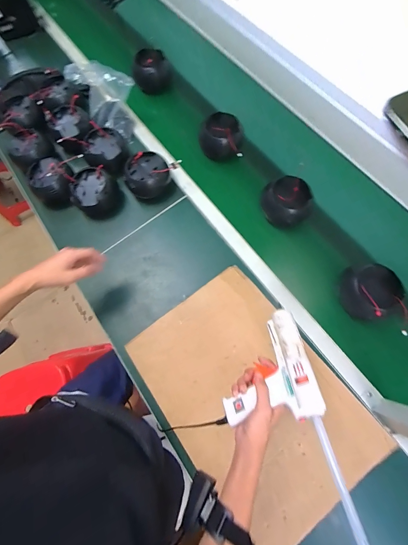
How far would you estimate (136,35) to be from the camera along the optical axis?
1106 mm

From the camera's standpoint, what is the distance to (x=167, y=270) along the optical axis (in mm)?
736

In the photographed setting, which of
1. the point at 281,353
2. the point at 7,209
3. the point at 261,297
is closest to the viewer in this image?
the point at 281,353

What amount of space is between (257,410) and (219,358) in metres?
0.22

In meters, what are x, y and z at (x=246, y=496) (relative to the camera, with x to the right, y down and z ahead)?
(0.056, 0.304, 0.404)

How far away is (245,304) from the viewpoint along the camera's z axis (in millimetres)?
674

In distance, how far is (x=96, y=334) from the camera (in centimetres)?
144.5

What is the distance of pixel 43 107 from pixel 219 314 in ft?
2.65

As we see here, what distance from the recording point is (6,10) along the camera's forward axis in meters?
0.90

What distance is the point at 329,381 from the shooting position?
25.80 inches

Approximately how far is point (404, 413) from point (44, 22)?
164.9 cm

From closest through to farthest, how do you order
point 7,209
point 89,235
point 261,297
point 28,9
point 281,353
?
point 281,353, point 261,297, point 89,235, point 28,9, point 7,209

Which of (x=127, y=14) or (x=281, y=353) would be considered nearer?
(x=281, y=353)

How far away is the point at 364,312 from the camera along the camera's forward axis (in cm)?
66.8

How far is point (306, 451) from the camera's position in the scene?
24.24 inches

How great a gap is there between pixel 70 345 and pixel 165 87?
4.243ft

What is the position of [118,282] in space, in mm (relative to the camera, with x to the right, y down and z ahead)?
(-235, 24, 734)

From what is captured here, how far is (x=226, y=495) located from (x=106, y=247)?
590mm

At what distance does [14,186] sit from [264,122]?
5.152ft

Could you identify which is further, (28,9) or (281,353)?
(28,9)

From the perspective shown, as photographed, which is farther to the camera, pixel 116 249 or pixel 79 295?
pixel 79 295

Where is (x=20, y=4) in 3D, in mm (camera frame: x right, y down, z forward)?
(-678, -993, 883)

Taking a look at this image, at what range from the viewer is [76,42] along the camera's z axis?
1.25m
